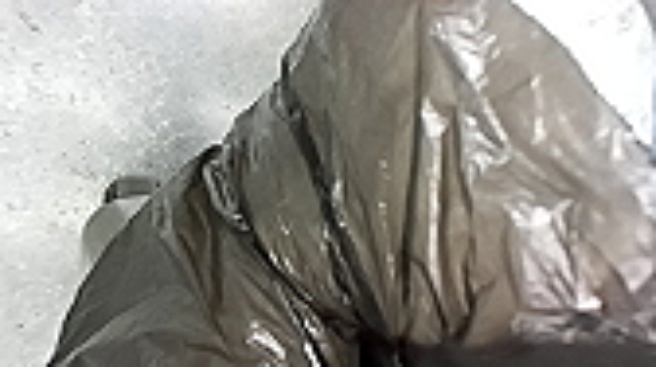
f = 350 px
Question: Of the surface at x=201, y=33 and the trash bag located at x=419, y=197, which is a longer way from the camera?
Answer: surface at x=201, y=33

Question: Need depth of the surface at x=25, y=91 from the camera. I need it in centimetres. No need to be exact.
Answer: 49

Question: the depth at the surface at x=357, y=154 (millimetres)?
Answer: 121

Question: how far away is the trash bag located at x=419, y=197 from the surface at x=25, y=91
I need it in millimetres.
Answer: 602

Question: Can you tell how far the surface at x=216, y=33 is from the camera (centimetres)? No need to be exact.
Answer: 61

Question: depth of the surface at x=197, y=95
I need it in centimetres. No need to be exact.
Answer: 60

